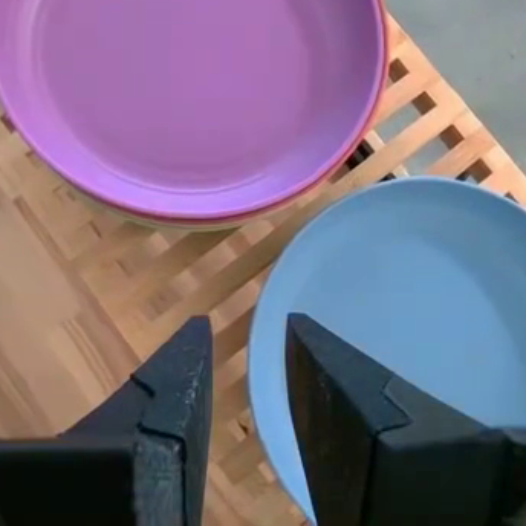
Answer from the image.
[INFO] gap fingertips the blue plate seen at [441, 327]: 20.3 centimeters
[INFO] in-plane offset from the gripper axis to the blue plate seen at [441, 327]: 11.9 centimeters to the right, 7.9 centimeters down
